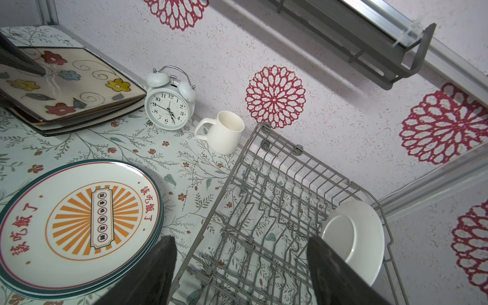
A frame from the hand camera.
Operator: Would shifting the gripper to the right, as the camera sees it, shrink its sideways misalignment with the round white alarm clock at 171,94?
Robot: no
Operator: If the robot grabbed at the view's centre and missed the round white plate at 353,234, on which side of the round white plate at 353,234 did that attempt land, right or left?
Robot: left
